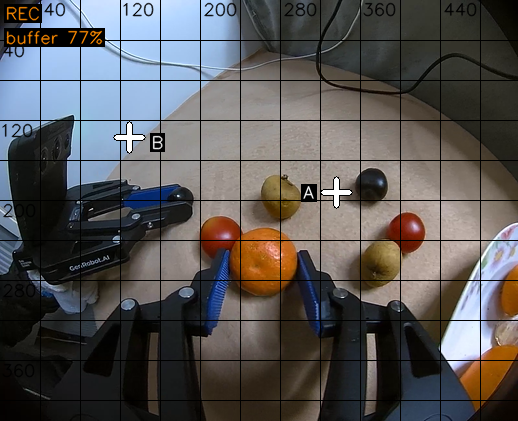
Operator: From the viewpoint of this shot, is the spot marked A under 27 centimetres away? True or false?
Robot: True
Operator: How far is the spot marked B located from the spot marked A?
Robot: 32.1 centimetres
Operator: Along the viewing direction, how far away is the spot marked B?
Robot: Estimated at 26.7 centimetres.
